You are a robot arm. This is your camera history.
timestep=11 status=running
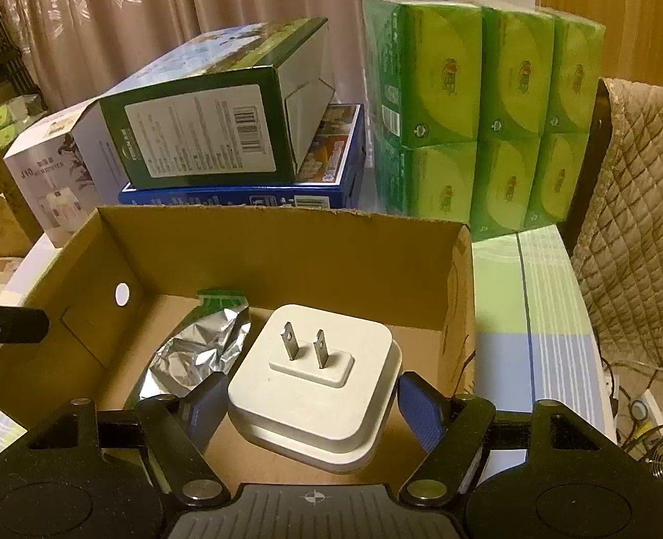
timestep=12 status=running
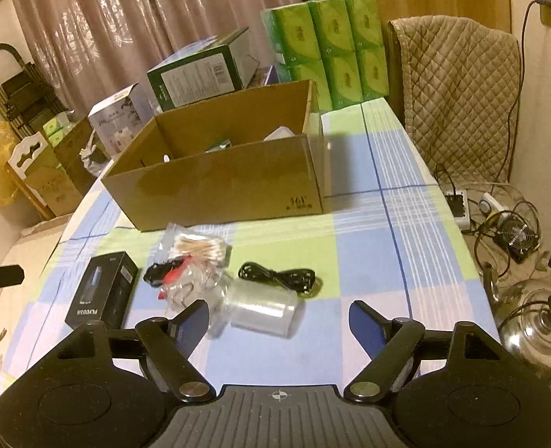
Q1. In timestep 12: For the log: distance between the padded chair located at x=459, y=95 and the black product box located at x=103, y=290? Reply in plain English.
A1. ~91.1 centimetres

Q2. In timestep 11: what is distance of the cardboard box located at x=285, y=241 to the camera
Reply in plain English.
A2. Somewhere near 30.3 centimetres.

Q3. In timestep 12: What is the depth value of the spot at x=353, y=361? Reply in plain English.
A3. I'd estimate 25.3 centimetres.

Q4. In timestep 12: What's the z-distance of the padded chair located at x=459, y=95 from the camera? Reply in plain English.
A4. The camera is 62.6 centimetres from the padded chair located at x=459, y=95.

